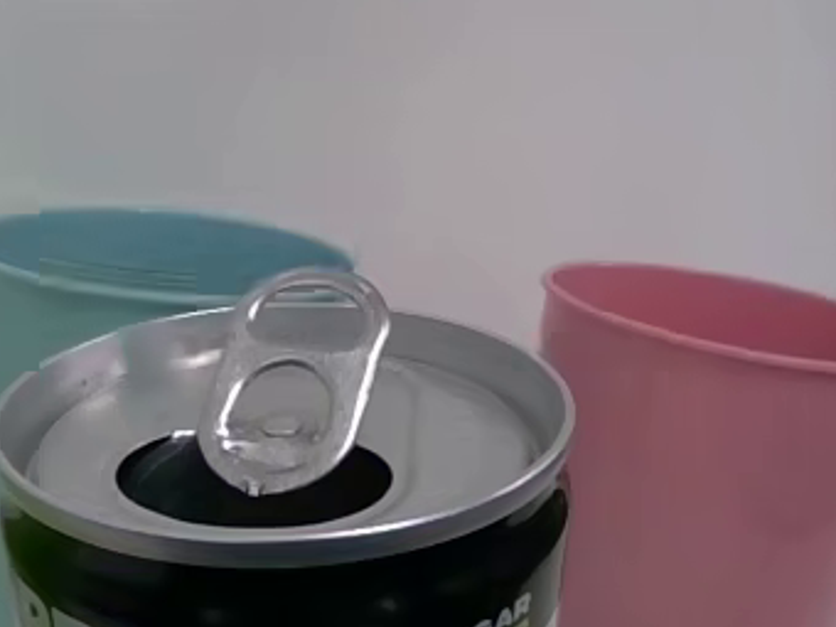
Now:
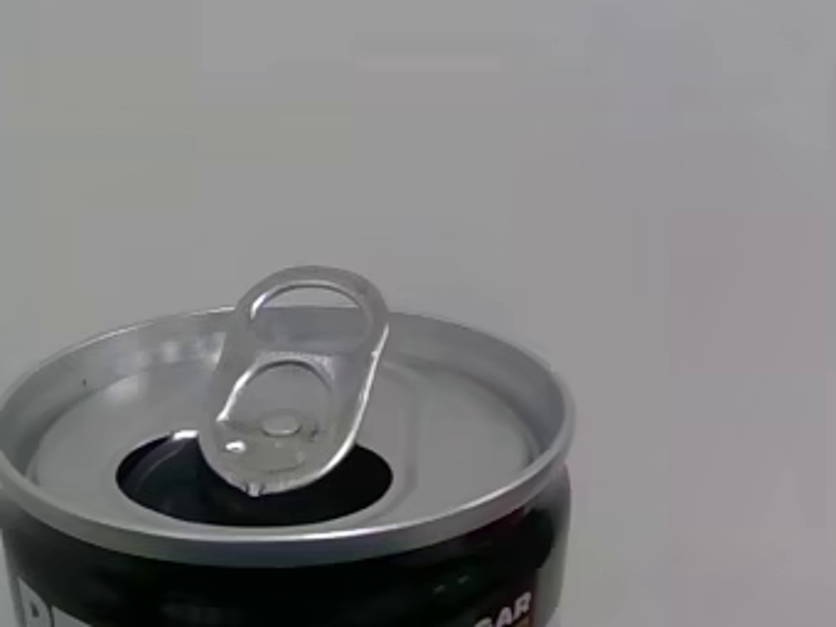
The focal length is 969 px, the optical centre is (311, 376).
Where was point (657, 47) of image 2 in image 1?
out of view
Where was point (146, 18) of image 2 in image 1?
out of view
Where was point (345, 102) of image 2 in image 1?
out of view
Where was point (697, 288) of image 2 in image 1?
out of view
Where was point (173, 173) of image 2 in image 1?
out of view
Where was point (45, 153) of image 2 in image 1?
out of view
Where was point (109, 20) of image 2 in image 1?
out of view
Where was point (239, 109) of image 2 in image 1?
out of view
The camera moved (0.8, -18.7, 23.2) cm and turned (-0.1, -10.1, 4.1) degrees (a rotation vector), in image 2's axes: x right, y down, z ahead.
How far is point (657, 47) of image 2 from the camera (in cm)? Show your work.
Same point in image 1: out of view, so can't triangulate
Depth ≈ 22.6 cm
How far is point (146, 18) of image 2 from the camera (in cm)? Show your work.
Same point in image 1: out of view, so can't triangulate
Depth ≈ 18.5 cm
